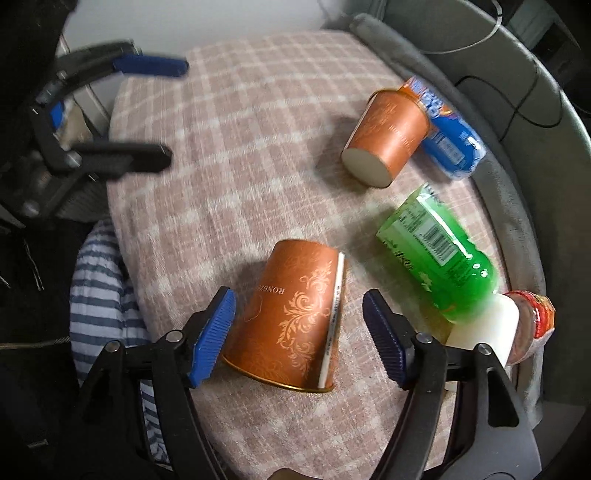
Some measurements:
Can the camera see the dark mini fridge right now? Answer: No.
